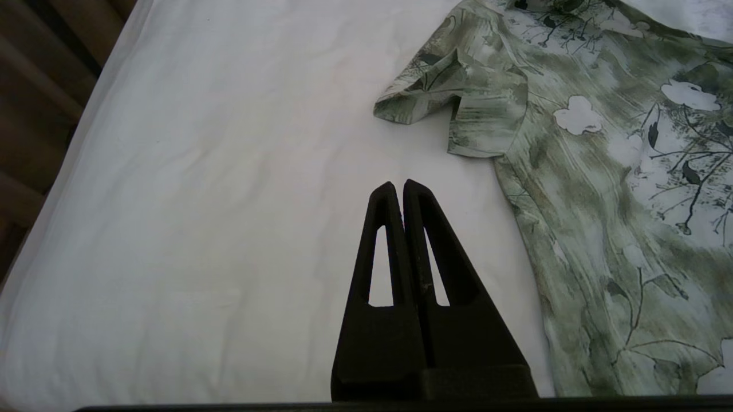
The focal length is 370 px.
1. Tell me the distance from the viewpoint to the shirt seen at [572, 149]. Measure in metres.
about 0.289m
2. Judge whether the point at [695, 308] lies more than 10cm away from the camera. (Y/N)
Y
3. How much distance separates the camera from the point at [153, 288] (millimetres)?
about 279mm
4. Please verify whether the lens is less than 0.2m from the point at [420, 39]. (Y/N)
N
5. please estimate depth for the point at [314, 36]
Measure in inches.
about 15.5in
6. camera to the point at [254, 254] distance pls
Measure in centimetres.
about 28.4cm
